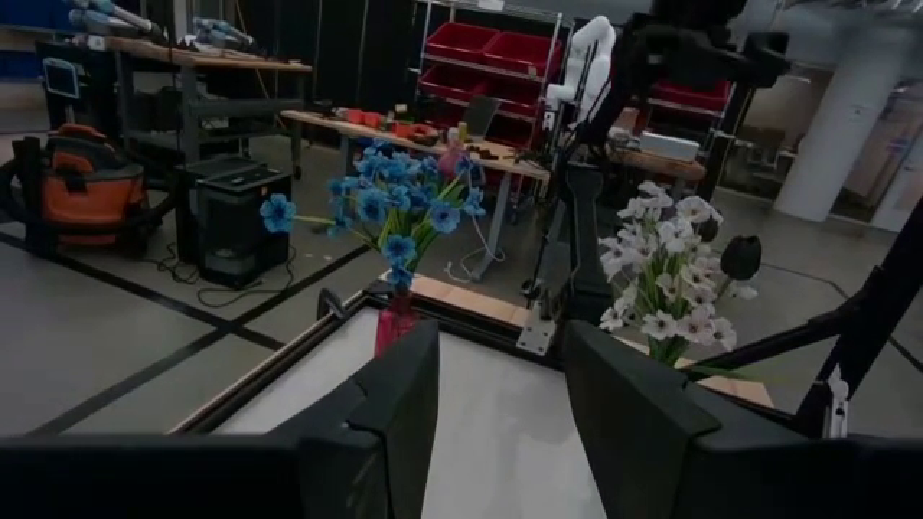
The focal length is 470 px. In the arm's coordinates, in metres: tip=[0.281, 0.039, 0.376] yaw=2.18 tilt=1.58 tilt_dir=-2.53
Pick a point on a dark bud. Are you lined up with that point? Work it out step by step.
Dark bud: at (742, 258)
Where the gripper would land if it went straight down: below the image
Error right in the image ≈ 0.280 m
Error up in the image ≈ 0.342 m
Image right, in the arm's axes = (cos(yaw), sin(yaw)) = (cos(2.18), sin(2.18)) = (-0.572, 0.820)
Image up, in the arm's axes = (-sin(yaw), cos(yaw)) = (-0.820, -0.572)
Move = error right · image right + error up · image up = 0.280 · (-0.572, 0.820) + 0.342 · (-0.820, -0.572) = (-0.441, 0.034) m
Target = tip + move = (0.281, 0.039) + (-0.441, 0.034) = (-0.160, 0.073) m
Length of the move = √((-0.441)² + 0.034²) = 0.442 m
Lined up (within 0.02 m)? 0.442 ≥ 0.02, so no
